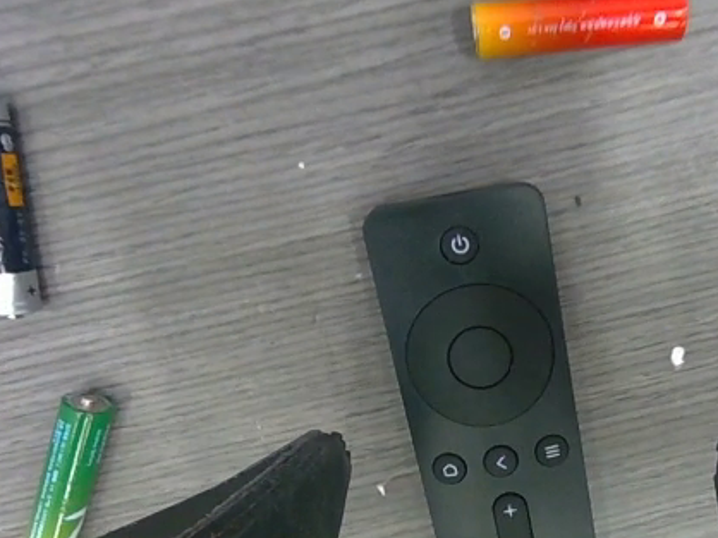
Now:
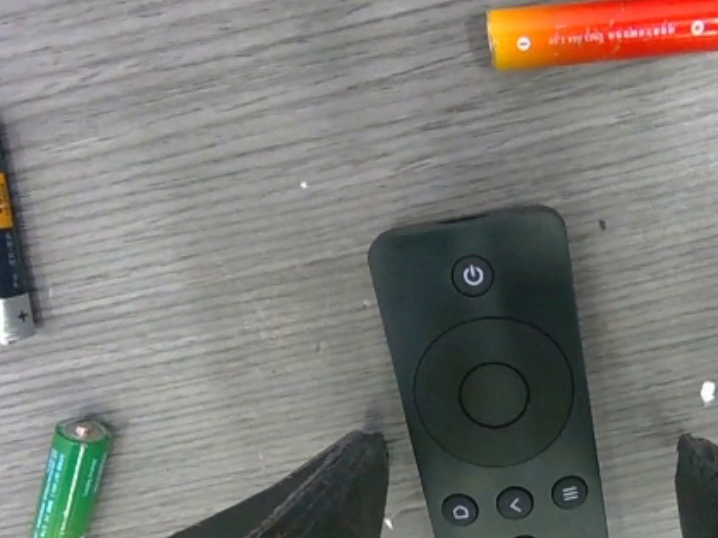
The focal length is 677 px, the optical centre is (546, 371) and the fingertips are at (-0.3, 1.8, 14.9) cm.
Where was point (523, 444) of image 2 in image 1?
[508, 404]
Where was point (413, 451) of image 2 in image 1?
[405, 415]
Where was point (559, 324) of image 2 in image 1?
[539, 290]
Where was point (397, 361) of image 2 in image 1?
[390, 329]
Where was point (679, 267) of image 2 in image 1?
[648, 239]
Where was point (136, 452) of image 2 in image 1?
[138, 425]
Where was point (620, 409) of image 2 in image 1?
[598, 374]
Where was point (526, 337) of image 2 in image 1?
[509, 303]
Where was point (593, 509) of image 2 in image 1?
[574, 467]
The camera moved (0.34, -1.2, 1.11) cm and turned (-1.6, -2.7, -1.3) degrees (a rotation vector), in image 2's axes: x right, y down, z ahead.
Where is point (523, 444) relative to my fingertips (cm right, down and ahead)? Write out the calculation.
In image 1: (508, 404)
Lens distortion: small
Corrected for the turn = (508, 404) rotated by (1.6, 2.7, 1.3) degrees = (539, 385)
Shift in y = 385 − 444 = -59 px
Pixels from centre = 385 − 371 = 14 px
Depth = (focal length × move down − pixels from centre × move ahead) ÷ shift = (677 × (-1.2) − 14 × 1.11) ÷ (-59) = (-812.4 − 15.54) ÷ (-59) = -827.94 ÷ (-59) = 14.0 cm
Right of the camera = (x − centre x) × depth ÷ focal length = (523 − 546) × 14.0 ÷ 677 = -0.5 cm
Down from the camera = (y − centre y) × depth ÷ focal length = (444 − 371) × 14.0 ÷ 677 = 1.5 cm
From the fingertips = (right, down, depth) − fingertips = (-0.5, 1.5, 14.0) − (-0.3, 1.8, 14.9) = (-0.2, -0.3, -0.9) cm
Between the fingers? yes
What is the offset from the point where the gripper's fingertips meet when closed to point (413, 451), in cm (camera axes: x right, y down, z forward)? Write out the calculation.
In image 1: (405, 415)
Lens distortion: small
Corrected for the turn = (405, 415) rotated by (1.6, 2.7, 1.3) degrees = (437, 393)
Shift in y = 393 − 451 = -58 px
Pixels from centre = 393 − 371 = 22 px
Depth = (focal length × move down − pixels from centre × move ahead) ÷ shift = (677 × (-1.2) − 22 × 1.11) ÷ (-58) = (-812.4 − 24.42) ÷ (-58) = -836.82 ÷ (-58) = 14.4 cm
Right of the camera = (x − centre x) × depth ÷ focal length = (413 − 546) × 14.4 ÷ 677 = -2.8 cm
Down from the camera = (y − centre y) × depth ÷ focal length = (451 − 371) × 14.4 ÷ 677 = 1.7 cm
From the fingertips = (right, down, depth) − fingertips = (-2.8, 1.7, 14.4) − (-0.3, 1.8, 14.9) = (-2.5, -0.1, -0.5) cm
Between the fingers? maybe
